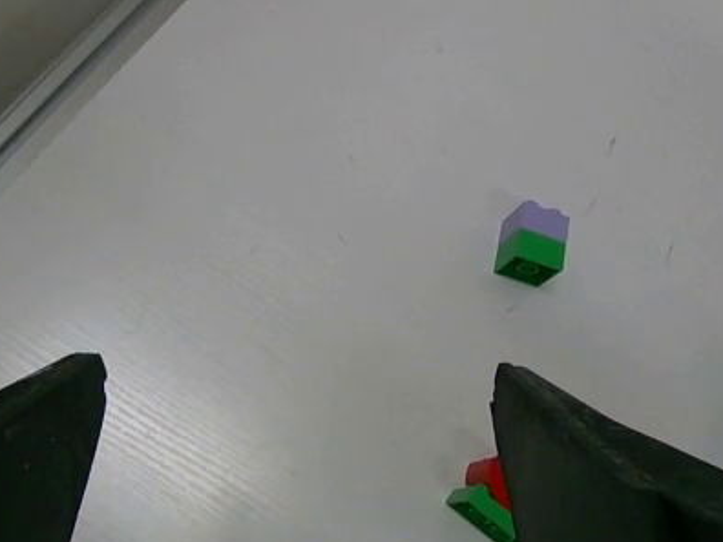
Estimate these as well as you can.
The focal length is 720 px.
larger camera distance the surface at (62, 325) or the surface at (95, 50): The surface at (95, 50).
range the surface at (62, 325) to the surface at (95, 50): 191 mm.
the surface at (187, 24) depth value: 467 mm.
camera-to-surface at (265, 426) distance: 392 mm.
